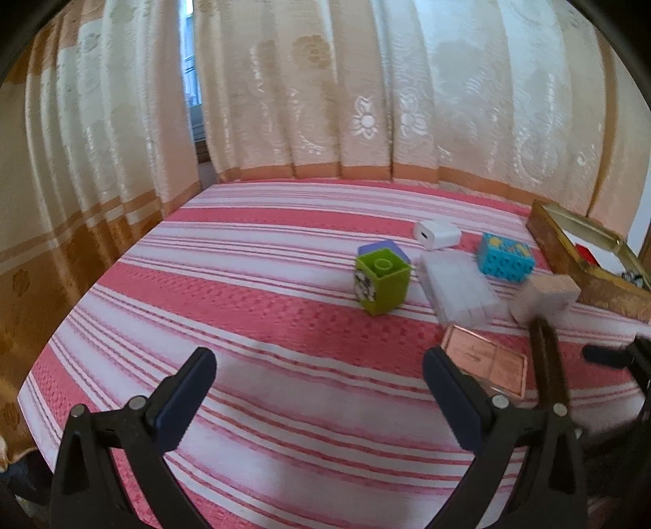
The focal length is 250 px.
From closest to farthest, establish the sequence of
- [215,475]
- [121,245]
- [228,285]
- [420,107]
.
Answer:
[215,475] < [228,285] < [420,107] < [121,245]

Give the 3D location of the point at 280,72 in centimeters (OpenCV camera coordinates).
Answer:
(-6.8, -36.8, 32.8)

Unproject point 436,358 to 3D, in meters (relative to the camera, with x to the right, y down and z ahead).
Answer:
(0.050, 0.034, 0.092)

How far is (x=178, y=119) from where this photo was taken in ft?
1.19

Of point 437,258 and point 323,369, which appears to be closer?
point 323,369

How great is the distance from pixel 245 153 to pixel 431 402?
0.52 meters

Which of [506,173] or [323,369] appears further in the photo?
[506,173]

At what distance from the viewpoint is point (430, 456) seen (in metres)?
0.11

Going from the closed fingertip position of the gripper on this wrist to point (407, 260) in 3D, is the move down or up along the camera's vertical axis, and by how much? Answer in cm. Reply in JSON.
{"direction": "up", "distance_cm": 5.1}

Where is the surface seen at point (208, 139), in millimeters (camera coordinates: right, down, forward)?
(-241, -305, 446)

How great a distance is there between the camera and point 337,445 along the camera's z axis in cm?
12.2

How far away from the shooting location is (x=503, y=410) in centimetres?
5.4

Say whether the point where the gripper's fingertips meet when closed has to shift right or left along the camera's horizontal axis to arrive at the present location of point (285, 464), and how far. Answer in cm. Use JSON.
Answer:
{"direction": "left", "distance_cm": 1.9}

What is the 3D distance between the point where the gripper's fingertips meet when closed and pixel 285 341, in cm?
6.0

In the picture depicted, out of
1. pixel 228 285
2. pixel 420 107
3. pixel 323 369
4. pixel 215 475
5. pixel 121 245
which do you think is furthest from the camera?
pixel 121 245

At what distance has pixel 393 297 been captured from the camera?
18.7 centimetres

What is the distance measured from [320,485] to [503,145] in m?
0.53

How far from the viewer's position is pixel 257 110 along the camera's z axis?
0.39 m

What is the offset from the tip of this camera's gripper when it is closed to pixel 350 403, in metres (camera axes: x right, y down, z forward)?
(0.021, 0.045, 0.012)

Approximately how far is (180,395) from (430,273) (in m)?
0.20

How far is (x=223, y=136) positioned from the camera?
1.443ft

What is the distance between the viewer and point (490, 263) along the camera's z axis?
0.706 feet

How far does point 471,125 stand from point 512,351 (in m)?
0.40

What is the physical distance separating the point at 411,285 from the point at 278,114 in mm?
390

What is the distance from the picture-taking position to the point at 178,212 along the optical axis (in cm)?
40.9

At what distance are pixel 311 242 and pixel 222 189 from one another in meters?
0.31

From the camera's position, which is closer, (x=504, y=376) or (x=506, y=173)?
(x=504, y=376)
